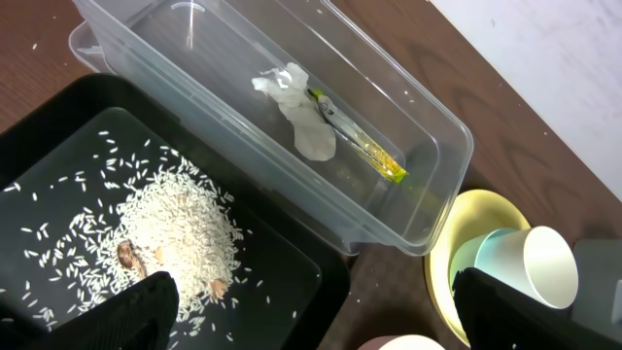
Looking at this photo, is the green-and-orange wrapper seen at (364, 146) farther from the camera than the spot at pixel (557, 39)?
no
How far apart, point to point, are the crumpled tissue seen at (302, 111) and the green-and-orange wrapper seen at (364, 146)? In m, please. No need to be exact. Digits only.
0.07
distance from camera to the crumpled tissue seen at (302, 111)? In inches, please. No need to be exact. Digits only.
12
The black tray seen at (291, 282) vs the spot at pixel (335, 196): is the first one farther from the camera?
yes
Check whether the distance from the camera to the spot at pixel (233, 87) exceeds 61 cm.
no
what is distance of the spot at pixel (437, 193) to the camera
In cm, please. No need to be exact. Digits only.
28
